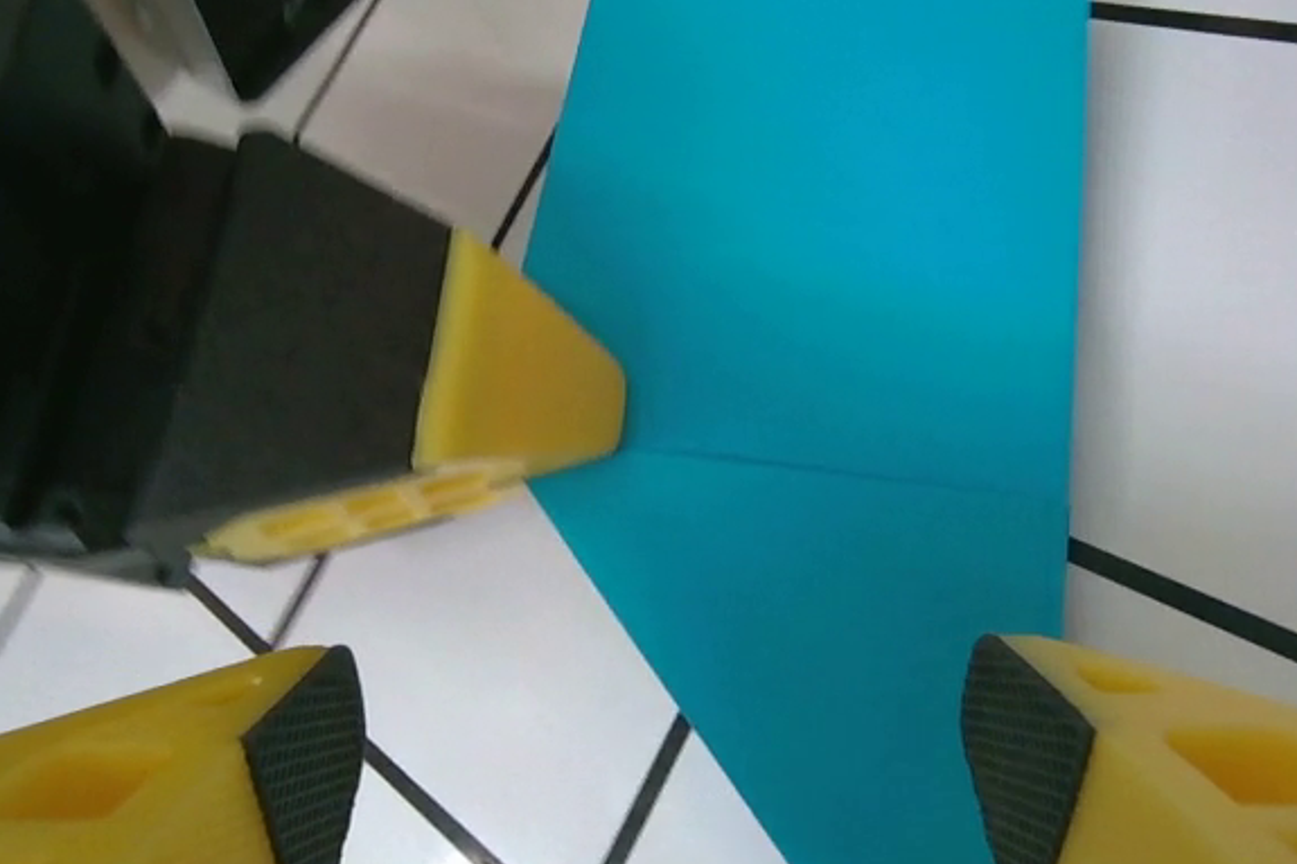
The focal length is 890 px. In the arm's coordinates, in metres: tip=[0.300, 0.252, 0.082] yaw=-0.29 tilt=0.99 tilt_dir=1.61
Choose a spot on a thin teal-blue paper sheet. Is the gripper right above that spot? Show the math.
Thin teal-blue paper sheet: pixel (808, 217)
Going straight down, the gripper lands at: (837, 722)
Error right in the image ≈ 0.006 m (as if seen from straight overhead; perspective puts the point's pixel left of the landing spot)
Error up in the image ≈ 0.093 m
Image right, in the arm's axes = (cos(yaw), sin(yaw)) = (cos(-0.29), sin(-0.29)) = (0.958, -0.286)
Image up, in the arm's axes = (-sin(yaw), cos(yaw)) = (0.286, 0.958)
Move = error right × image right + error up × image up = 0.006 × (0.958, -0.286) + 0.093 × (0.286, 0.958) = (0.032, 0.087) m
Goal = tip + move = (0.300, 0.252) + (0.032, 0.087) = (0.332, 0.339) m
Length of the move = √(0.032² + 0.087²) = 0.093 m
Lined up (within 0.02 m)? 0.093 ≥ 0.02, so no
